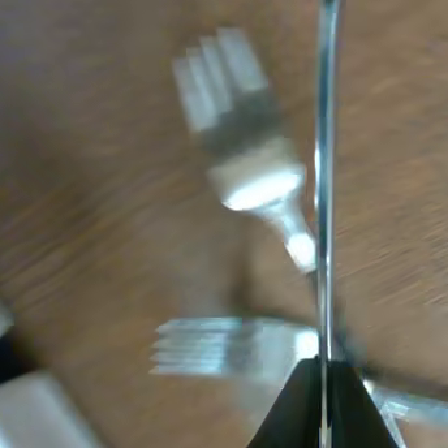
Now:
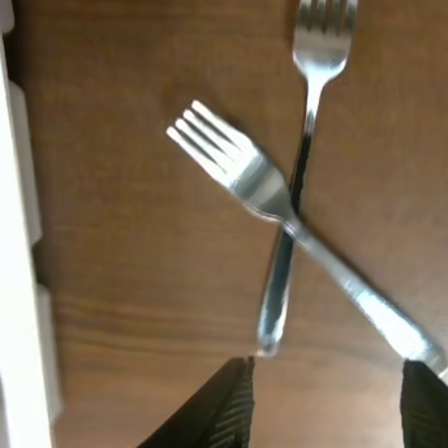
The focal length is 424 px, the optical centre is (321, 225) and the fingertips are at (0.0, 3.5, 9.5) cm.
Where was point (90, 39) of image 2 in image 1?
[62, 295]
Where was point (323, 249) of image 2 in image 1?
[423, 402]
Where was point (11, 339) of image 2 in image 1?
out of view
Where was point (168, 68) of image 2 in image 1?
[138, 280]
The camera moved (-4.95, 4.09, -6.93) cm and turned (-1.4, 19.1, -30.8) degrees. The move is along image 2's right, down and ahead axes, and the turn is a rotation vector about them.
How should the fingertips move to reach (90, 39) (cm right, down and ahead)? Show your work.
Same point in image 1: (62, 295)
Lens distortion: small
With the camera's turn undone = (62, 295) rotated by (1.4, -19.1, 30.8) degrees = (-183, 69)
Parallax in x = -183 - 90 = -273 px
Pixels from centre = -183 - 321 = -504 px
Depth = (focal length * move right - pixels from centre * move ahead) / parallax = (424 * (-4.95) - (-504) * (-6.93)) / (-273) = (-2098.8 - 3492.72) / (-273) = -5591.52 / (-273) = 20.5 cm
Right of the camera ≈ -11.3 cm
Down from the camera ≈ -9.1 cm
From the fingertips = (right, down, depth) - fingertips = (-11.3, -9.1, 20.5) - (0.0, 3.5, 9.5) = (-11.3, -12.6, 11.0) cm
Between the fingers? no
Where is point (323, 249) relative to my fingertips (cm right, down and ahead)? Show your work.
Same point in image 1: (423, 402)
Lens distortion: small
With the camera's turn undone = (423, 402) rotated by (1.4, -19.1, 30.8) degrees = (184, 382)
Parallax in x = 184 - 323 = -139 px
Pixels from centre = 184 - 321 = -137 px
Depth = (focal length * move right - pixels from centre * move ahead) / parallax = (424 * (-4.95) - (-137) * (-6.93)) / (-139) = (-2098.8 - 949.41) / (-139) = -3048.21 / (-139) = 21.9 cm
Right of the camera = (x - centre x) * depth / focal length = (323 - 321) * 21.9 / 424 = 0.1 cm
Down from the camera = (y - centre y) * depth / focal length = (249 - 225) * 21.9 / 424 = 1.2 cm
From the fingertips = (right, down, depth) - fingertips = (0.1, 1.2, 21.9) - (0.0, 3.5, 9.5) = (0.1, -2.3, 12.4) cm
Between the fingers? no
